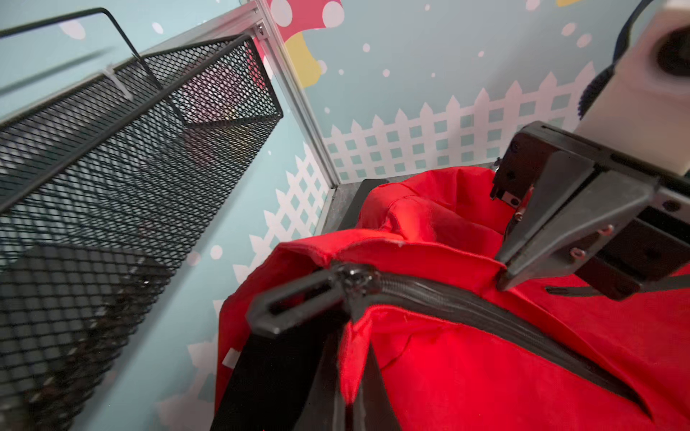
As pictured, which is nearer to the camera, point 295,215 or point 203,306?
point 203,306

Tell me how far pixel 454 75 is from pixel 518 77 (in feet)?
0.409

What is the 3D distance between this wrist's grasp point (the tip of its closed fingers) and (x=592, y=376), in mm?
145

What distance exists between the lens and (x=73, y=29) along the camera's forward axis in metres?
0.255

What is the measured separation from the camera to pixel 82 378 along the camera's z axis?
0.374 ft

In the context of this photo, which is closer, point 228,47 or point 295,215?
point 228,47

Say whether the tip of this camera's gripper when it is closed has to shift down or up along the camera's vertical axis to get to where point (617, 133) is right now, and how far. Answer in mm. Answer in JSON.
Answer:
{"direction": "up", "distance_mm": 90}

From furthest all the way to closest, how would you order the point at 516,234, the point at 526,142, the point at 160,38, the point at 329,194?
the point at 329,194
the point at 160,38
the point at 526,142
the point at 516,234

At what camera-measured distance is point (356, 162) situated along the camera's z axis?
0.727 m

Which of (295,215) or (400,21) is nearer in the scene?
(400,21)

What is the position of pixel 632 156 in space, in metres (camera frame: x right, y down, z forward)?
(0.160, -0.028, 0.135)

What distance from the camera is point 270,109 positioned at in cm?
27.4

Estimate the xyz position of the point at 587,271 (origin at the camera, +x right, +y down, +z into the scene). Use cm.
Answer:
(15.3, 3.7, 15.4)

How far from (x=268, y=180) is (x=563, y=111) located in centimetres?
65.0

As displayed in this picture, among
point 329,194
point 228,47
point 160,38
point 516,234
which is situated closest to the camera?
point 516,234

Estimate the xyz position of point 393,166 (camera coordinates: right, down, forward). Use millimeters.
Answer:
(134, -118, 710)

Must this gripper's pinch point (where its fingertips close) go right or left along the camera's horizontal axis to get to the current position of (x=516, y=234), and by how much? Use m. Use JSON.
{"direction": "right", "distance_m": 0.086}

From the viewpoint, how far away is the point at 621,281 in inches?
5.59

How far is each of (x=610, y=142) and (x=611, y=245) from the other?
5.8 cm

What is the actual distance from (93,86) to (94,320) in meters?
0.232

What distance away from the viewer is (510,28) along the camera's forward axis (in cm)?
44.5

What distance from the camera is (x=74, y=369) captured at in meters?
0.112

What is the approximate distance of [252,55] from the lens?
0.777 feet

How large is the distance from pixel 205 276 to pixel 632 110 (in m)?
0.458

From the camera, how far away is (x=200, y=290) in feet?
1.166

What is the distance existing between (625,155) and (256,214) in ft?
1.576

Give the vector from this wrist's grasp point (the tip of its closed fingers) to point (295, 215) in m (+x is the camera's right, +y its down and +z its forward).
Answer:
(-0.129, -0.036, 0.502)
